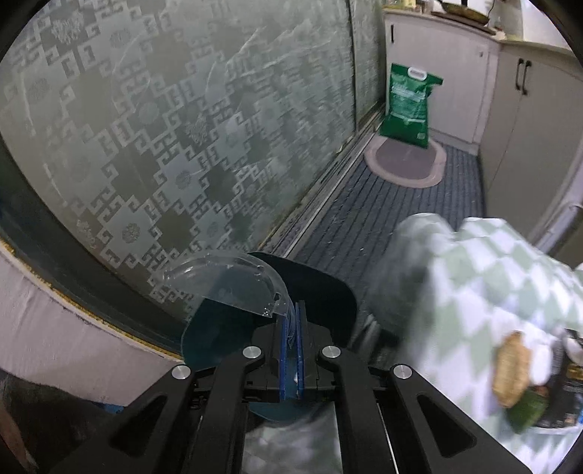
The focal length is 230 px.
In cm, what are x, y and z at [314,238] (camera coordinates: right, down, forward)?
(7.3, 0.3, 73.6)

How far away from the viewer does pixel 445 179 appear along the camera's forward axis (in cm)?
83.4

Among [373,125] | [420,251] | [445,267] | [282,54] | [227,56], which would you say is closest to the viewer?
[445,267]

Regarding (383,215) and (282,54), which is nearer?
(282,54)

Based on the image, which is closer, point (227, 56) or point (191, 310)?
point (227, 56)

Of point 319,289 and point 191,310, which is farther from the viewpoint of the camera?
point 191,310

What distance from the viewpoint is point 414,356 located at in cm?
10.1

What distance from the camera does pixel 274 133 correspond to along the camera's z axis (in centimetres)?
45.0

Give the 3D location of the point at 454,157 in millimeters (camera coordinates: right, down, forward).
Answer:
(852, -426, 931)

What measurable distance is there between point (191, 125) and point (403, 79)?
43.60 inches

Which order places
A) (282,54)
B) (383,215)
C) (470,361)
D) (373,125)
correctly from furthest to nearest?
(373,125), (383,215), (282,54), (470,361)

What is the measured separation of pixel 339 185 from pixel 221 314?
0.640 metres

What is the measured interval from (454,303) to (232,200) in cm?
38.7

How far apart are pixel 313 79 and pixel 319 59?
6.8cm

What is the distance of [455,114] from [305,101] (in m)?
0.959

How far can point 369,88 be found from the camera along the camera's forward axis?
934mm

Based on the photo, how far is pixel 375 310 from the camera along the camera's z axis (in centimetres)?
27.4

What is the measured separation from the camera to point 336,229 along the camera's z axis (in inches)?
29.21

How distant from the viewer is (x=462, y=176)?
2.754 feet

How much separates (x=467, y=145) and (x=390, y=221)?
0.824 metres

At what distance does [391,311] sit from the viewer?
22.3 cm

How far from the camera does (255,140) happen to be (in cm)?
40.9

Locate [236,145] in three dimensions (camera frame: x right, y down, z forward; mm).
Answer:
(-96, -161, 375)
